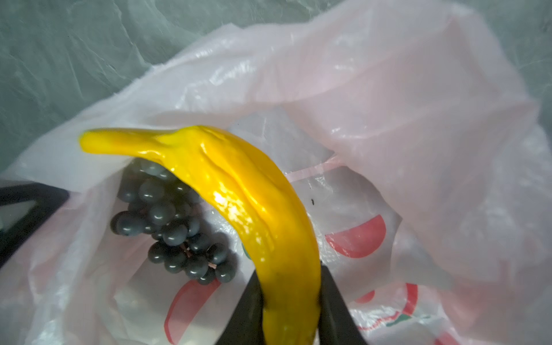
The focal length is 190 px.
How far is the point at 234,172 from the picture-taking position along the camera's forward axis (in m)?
0.070

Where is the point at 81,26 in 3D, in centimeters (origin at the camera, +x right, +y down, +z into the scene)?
(-24.0, -15.2, 22.4)

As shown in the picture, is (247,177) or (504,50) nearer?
(247,177)

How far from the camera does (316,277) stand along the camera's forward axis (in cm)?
7.6

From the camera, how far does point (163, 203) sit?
6.12 inches

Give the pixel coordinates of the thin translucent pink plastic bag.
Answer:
[388, 89]

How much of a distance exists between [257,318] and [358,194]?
164 millimetres

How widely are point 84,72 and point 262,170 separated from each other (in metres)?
0.284

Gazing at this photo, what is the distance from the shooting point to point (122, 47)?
221mm

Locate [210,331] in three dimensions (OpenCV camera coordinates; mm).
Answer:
(-78, 154, 193)

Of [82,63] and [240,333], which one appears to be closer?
[240,333]

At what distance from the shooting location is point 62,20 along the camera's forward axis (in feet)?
0.737

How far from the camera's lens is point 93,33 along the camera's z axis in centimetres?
22.3

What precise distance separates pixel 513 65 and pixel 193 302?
41.6cm

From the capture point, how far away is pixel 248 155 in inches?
2.87

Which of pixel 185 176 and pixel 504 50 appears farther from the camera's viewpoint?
pixel 504 50

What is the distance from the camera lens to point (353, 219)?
20.1 centimetres

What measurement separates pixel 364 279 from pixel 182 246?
179 mm
